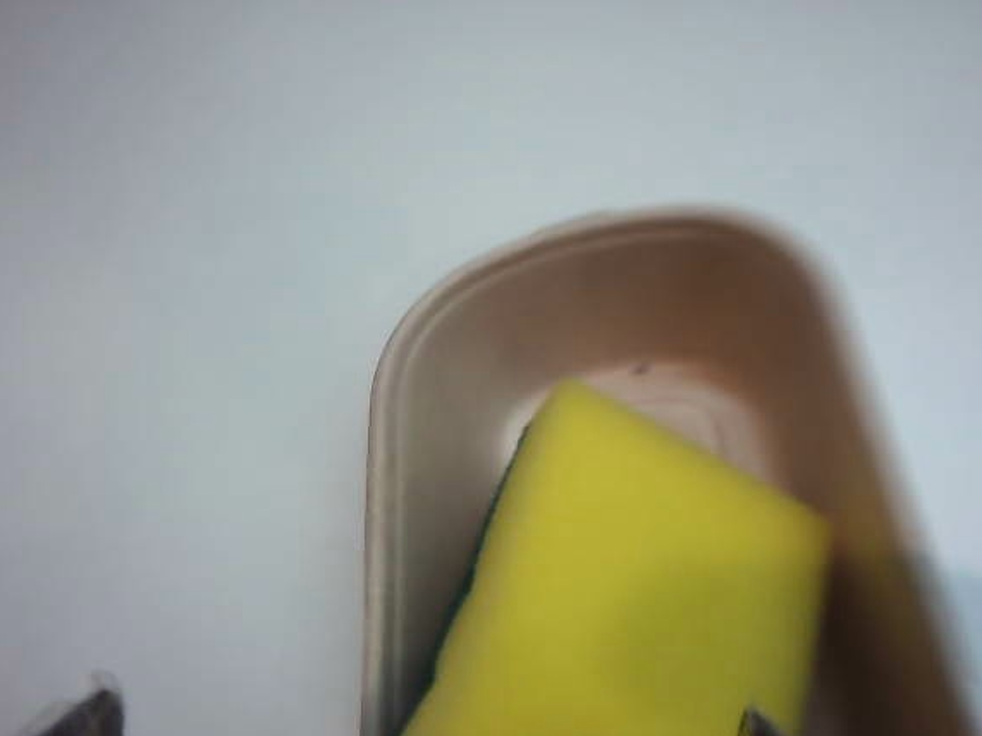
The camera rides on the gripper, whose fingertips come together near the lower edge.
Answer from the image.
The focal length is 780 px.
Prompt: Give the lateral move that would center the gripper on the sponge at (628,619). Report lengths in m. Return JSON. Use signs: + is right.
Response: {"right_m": 0.033}

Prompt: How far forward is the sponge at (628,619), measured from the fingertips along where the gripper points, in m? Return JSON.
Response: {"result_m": 0.047}

